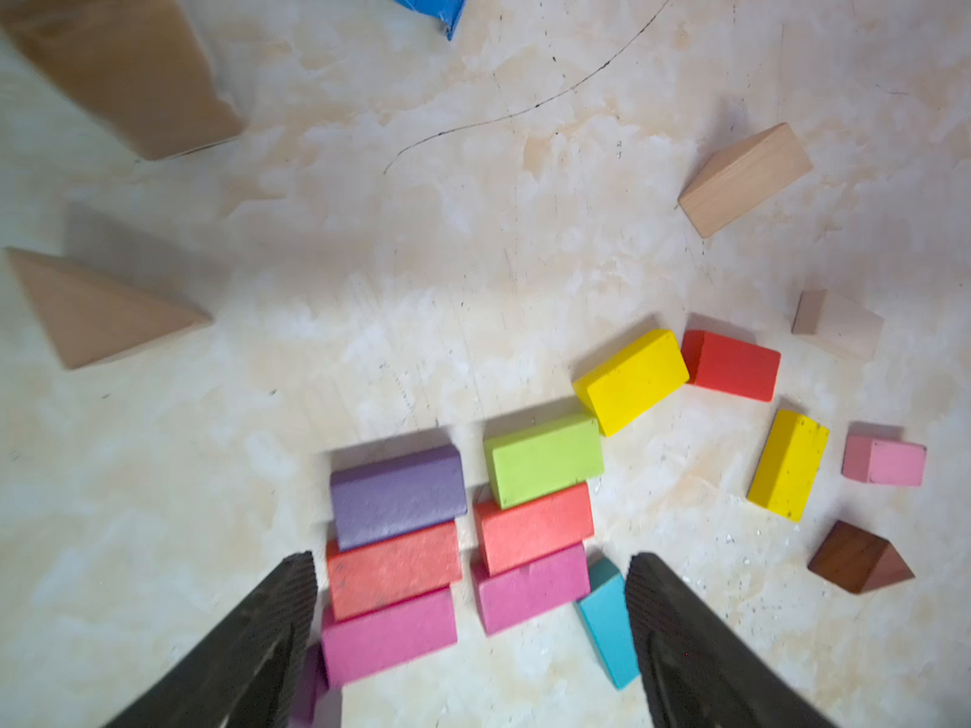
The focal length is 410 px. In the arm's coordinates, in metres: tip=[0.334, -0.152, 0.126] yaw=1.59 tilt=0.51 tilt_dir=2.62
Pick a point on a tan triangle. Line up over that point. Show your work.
Tan triangle: pixel (98, 312)
Where the gripper would land: (406, 457)
Offset right in the image: about -0.108 m
Offset up in the image: about 0.062 m
Image right, in the arm's axes = (cos(yaw), sin(yaw)) = (cos(1.59), sin(1.59)) = (-0.019, 1.000)
Image up, in the arm's axes = (-sin(yaw), cos(yaw)) = (-1.000, -0.019)
Move = offset right * image right + offset up * image up = -0.108 * (-0.019, 1.000) + 0.062 * (-1.000, -0.019) = (-0.060, -0.109) m
Target = tip + move = (0.334, -0.152) + (-0.060, -0.109) = (0.274, -0.261) m
Length of the move = sqrt((-0.060)^2 + (-0.109)^2) = 0.124 m
Lined up to begin with (within 0.02 m)? 0.124 >= 0.02, so no
